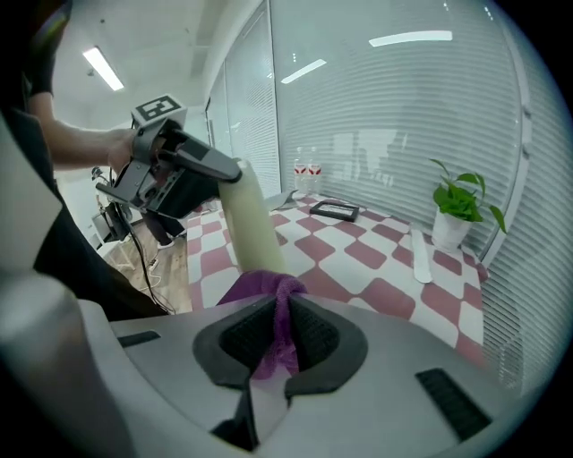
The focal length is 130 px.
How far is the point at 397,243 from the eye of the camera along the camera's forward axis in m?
0.280

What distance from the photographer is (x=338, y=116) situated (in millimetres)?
462

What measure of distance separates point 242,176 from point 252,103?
1.226 metres

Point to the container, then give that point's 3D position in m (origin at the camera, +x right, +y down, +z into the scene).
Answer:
(251, 224), at (-0.041, -0.003, 0.162)

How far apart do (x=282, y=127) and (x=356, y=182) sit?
59.5 centimetres

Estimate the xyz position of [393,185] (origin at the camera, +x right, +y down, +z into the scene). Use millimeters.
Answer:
(393, -148, 401)

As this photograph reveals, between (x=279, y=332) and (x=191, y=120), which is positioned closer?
(x=279, y=332)

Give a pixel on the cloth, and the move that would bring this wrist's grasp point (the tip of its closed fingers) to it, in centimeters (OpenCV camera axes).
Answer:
(283,315), offset (0.6, 1.7, -1.1)

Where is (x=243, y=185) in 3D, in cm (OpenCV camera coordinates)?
(-5.3, -5.2, 16.3)

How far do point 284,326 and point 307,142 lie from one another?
0.777 m

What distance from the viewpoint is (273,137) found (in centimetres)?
83.8

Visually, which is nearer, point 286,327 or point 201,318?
point 201,318

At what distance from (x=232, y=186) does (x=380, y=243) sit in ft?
1.111

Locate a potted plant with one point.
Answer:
(458, 210)

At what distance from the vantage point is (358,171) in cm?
49.6

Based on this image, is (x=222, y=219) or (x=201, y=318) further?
(x=222, y=219)

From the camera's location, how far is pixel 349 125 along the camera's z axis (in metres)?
0.446

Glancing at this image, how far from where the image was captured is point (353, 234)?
1.088 feet

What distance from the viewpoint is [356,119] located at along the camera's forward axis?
412 millimetres

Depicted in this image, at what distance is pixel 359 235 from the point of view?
1.068ft
